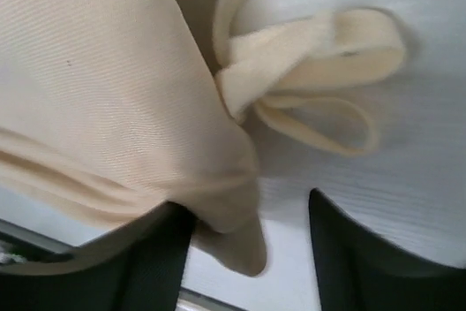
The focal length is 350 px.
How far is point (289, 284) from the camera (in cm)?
23.9
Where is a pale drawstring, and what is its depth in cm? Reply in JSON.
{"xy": [281, 67], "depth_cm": 10.6}
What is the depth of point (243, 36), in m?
0.111
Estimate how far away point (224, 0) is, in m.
0.106
